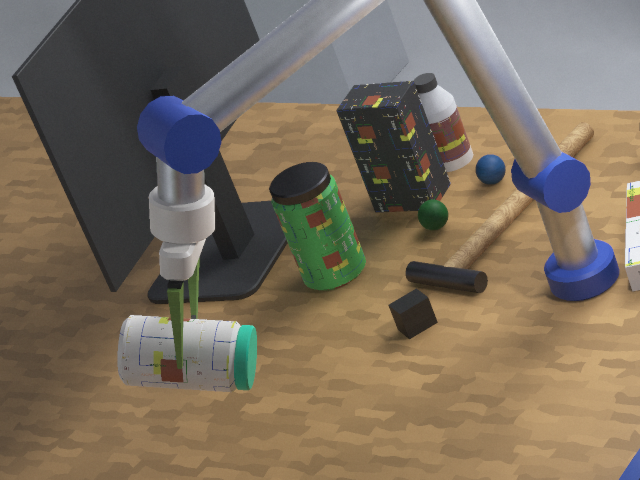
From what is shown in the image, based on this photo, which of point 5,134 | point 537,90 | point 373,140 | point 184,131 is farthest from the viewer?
point 537,90

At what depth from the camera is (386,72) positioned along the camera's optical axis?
5098 mm

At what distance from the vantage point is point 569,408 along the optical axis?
262.2cm

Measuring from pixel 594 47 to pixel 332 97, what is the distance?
569 mm

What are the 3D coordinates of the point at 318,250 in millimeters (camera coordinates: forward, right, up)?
(2961, -2, -13)

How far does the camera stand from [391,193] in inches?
121.71

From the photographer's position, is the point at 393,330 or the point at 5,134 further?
the point at 5,134

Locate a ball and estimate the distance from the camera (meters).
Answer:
[433,215], 3.010 meters

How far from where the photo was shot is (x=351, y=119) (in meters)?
3.042

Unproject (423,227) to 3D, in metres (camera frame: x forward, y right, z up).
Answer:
(3.052, 0.135, 0.016)

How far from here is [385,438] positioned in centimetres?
269.2

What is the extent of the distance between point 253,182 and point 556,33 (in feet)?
6.170

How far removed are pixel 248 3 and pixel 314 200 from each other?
6.967 ft

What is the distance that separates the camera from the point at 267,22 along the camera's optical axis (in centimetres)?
500.4

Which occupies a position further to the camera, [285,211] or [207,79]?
[207,79]

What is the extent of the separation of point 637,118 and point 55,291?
83.0cm

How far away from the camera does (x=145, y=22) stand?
9.857ft

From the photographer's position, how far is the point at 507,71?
2641mm
